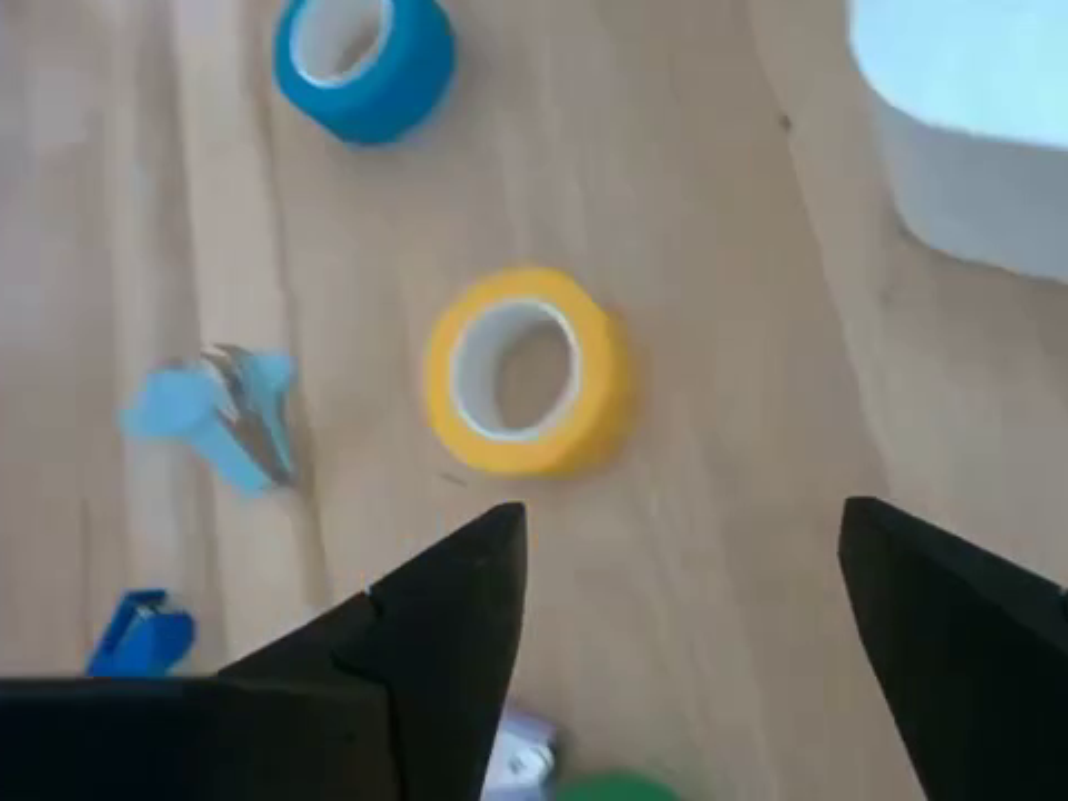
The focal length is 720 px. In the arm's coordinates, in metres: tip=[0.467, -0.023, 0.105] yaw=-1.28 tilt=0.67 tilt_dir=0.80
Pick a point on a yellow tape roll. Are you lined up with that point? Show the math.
Yellow tape roll: at (526, 372)
Spot straight below the gripper: (781, 543)
Gap right in the image ~ -0.078 m
Gap up in the image ~ 0.054 m
Image right, in the arm's axes = (cos(yaw), sin(yaw)) = (cos(-1.28), sin(-1.28)) = (0.287, -0.958)
Image up, in the arm's axes = (-sin(yaw), cos(yaw)) = (0.958, 0.287)
Move = gap right * image right + gap up * image up = -0.078 * (0.287, -0.958) + 0.054 * (0.958, 0.287) = (0.029, 0.090) m
Target = tip + move = (0.467, -0.023) + (0.029, 0.090) = (0.496, 0.067) m
Length of the move = sqrt(0.029**2 + 0.090**2) = 0.095 m
Lined up (within 0.02 m)? 0.095 >= 0.02, so no
